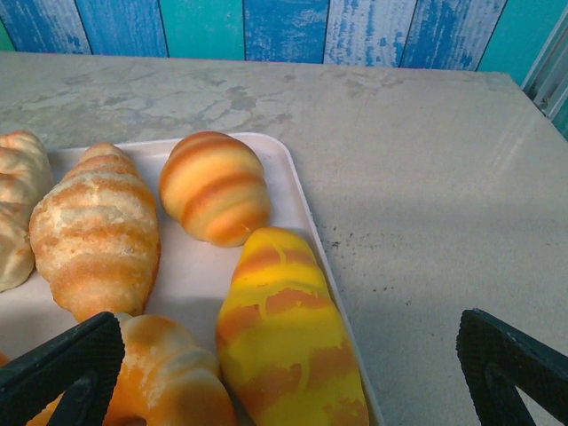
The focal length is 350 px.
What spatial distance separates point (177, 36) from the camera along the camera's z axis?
40.9 centimetres

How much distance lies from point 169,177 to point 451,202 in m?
0.199

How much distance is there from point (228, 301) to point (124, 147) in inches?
6.63

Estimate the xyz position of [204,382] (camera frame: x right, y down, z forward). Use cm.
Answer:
(-3.0, 6.4, 12.9)

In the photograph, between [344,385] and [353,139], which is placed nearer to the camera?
[344,385]

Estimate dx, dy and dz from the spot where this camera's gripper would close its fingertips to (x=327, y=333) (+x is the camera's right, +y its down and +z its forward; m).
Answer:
(0.017, 0.019, 0.052)

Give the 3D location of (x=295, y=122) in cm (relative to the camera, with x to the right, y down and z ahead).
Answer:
(1.0, -8.3, 32.3)

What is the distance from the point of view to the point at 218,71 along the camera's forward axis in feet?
1.276

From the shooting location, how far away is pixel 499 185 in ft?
0.894

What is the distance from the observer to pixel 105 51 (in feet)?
1.394

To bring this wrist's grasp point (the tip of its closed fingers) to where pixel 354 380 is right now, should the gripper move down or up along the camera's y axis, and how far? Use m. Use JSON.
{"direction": "down", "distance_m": 0.037}

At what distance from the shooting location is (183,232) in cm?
22.7

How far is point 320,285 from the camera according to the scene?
0.170m

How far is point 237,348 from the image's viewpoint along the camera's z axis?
0.147 m

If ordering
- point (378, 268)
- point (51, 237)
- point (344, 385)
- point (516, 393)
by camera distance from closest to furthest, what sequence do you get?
point (516, 393) < point (344, 385) < point (51, 237) < point (378, 268)

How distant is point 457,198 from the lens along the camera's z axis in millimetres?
261

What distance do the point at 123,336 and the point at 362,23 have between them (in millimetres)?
396

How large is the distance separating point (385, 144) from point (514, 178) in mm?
106

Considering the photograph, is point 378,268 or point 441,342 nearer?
point 441,342

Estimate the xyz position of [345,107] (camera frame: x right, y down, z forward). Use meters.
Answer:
(0.061, -0.102, 0.343)

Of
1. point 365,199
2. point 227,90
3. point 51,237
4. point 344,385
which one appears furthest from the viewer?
point 227,90

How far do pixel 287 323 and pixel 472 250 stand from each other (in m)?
0.148

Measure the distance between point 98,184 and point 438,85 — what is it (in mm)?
357

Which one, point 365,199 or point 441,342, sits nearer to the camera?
point 441,342

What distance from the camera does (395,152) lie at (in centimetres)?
29.7

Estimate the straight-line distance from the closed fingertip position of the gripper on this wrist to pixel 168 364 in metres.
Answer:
0.061

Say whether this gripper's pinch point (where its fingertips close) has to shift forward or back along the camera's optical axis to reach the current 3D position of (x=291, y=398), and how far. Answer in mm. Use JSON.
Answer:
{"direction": "forward", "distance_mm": 35}
